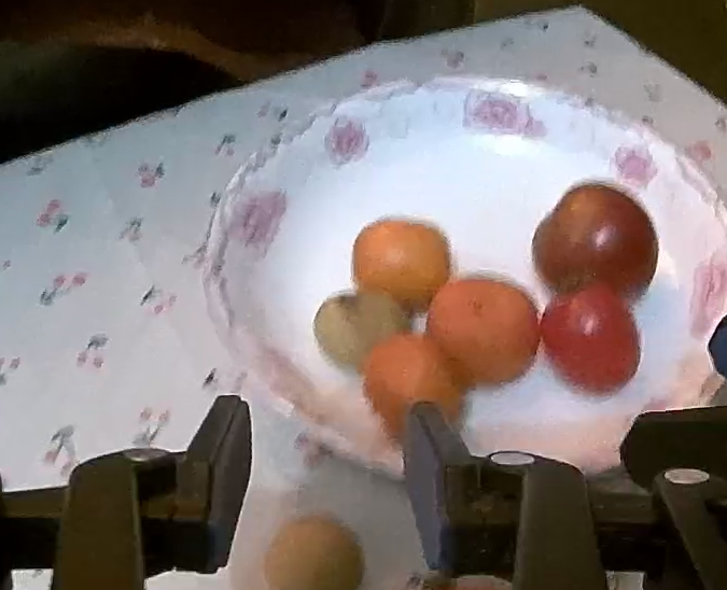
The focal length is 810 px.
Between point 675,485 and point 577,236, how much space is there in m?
0.153

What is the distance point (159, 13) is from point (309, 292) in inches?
7.14

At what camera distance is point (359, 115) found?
306 mm

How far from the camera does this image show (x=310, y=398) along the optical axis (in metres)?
0.226

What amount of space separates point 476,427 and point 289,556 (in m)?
0.071

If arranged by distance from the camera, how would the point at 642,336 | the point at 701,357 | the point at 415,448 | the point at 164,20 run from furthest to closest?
the point at 164,20 → the point at 642,336 → the point at 701,357 → the point at 415,448

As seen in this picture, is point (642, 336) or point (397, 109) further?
point (397, 109)

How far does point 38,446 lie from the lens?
0.239 meters

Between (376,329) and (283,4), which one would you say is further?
(283,4)

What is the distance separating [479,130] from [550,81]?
0.080m

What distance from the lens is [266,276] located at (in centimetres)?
26.6

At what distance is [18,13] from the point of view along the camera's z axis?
1.134 ft

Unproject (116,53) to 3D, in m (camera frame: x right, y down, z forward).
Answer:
(-0.125, -0.121, 0.380)

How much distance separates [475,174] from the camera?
1.013 feet

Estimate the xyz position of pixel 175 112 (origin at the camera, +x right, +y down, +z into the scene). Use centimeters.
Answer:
(-8.7, -8.3, 35.6)

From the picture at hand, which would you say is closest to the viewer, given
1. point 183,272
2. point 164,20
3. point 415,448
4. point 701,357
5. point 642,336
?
point 415,448

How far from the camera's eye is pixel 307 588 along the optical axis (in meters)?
0.199

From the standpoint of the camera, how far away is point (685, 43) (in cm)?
47.3

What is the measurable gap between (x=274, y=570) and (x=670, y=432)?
4.20 inches

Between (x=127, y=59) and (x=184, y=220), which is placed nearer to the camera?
(x=184, y=220)

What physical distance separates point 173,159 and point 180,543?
0.251m

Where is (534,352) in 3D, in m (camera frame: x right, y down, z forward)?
(0.051, 0.018, 0.238)

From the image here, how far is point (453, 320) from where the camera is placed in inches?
9.20
